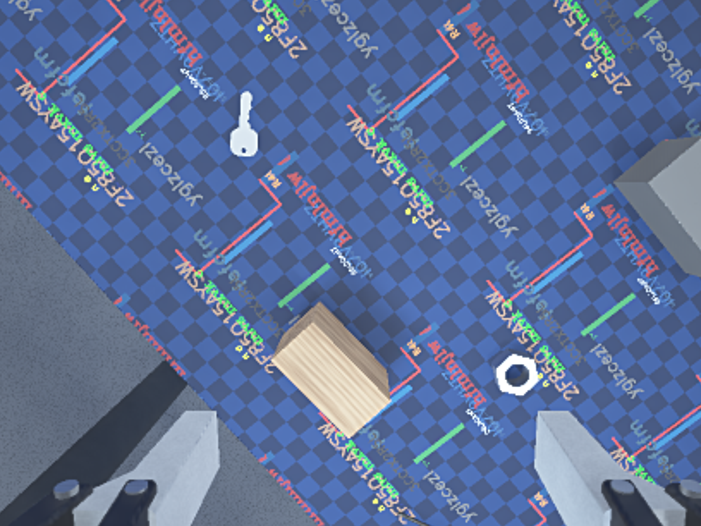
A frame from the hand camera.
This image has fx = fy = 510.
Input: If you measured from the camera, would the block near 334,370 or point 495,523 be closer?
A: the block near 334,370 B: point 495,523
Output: A
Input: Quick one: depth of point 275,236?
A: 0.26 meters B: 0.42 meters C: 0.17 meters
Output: B
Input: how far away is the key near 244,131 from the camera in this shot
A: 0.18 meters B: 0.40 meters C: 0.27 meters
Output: B
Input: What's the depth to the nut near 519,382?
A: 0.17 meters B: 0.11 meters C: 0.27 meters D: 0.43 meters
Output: D
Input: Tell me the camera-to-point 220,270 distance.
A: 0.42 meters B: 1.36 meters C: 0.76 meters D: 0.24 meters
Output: A
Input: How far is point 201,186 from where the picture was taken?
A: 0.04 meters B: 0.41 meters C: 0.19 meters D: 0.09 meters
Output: B
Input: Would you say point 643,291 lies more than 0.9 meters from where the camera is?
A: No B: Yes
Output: A
